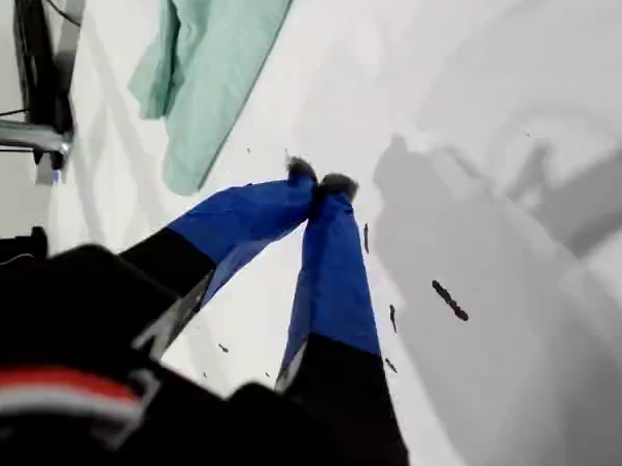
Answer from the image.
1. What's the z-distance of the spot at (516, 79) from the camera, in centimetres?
14.3cm.
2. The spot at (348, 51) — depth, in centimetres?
20.4cm.
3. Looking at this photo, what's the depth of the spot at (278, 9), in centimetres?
24.4cm.
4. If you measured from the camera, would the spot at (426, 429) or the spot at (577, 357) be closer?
The spot at (577, 357).
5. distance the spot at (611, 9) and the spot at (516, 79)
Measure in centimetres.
2.7cm.
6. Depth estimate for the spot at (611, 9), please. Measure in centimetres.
12.2cm.
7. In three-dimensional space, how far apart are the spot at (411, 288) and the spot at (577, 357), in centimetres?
5.9cm.
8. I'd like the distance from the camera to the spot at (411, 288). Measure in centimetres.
17.9cm.
